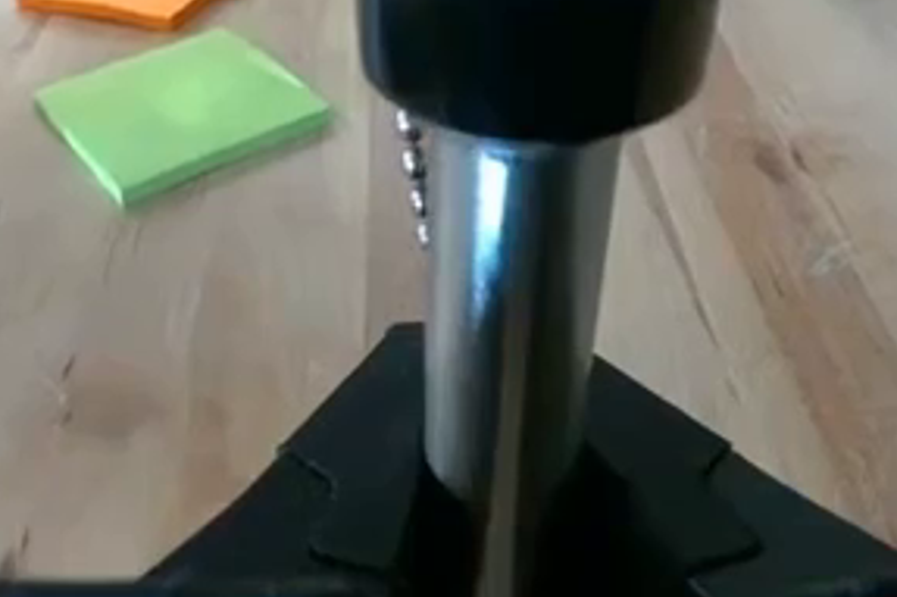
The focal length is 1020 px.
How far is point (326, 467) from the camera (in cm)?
7.1
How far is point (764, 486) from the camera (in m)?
0.07
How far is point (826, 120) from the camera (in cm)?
32.6
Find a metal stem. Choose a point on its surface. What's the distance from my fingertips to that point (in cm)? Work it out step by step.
Where the fingertips would meet: pixel (485, 372), depth ≈ 11.0 cm
Metal stem: pixel (520, 192), depth ≈ 6.0 cm
Forward = object depth - fingertip depth = 6.0 - 11.0 = -5.0 cm
Right of the fingertips ≈ -0.2 cm
Down from the fingertips ≈ -1.9 cm
Total distance = sqrt(forward^2 + right^2 + down^2) = sqrt((-5.0)^2 + (-0.2)^2 + (-1.9)^2) = 5.4 cm
